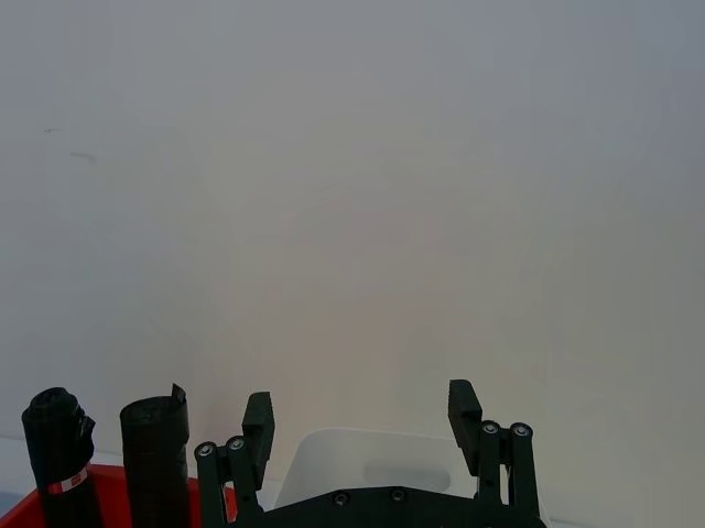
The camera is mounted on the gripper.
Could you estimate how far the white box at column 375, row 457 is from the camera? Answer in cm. 39.7 cm
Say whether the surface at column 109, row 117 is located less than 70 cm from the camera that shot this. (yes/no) yes
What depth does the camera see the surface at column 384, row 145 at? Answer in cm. 37.6 cm
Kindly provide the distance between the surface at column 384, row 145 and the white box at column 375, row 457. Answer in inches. 11.1 in
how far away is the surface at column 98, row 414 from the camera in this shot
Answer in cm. 50.9 cm
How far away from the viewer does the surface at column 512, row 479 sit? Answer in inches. 5.1 in
